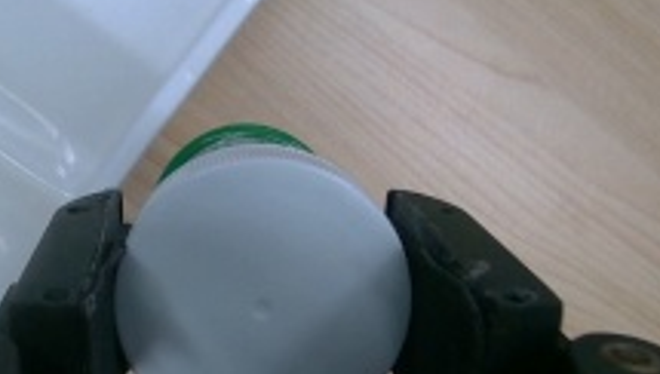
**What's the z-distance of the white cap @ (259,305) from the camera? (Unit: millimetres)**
about 89mm

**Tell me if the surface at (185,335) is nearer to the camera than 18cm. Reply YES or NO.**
YES

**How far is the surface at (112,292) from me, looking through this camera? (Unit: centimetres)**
about 8.3cm

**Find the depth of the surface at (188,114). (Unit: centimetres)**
about 26.9cm

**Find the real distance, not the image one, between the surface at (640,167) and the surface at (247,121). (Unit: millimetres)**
about 163mm

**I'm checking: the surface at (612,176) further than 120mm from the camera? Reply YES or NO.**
YES

